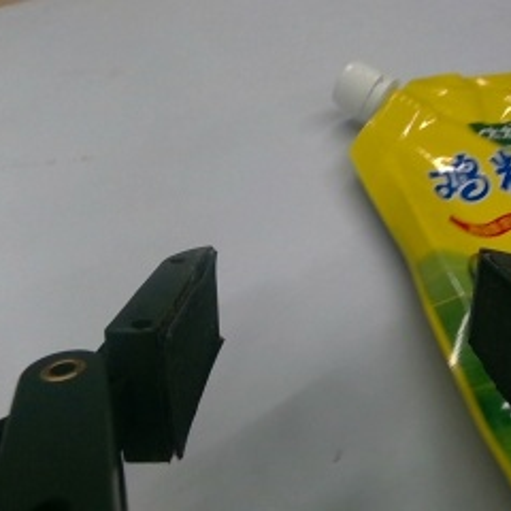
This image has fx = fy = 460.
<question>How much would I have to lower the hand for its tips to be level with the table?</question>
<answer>Approx. 0.028 m</answer>
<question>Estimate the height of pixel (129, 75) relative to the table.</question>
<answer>Approx. 0.000 m</answer>
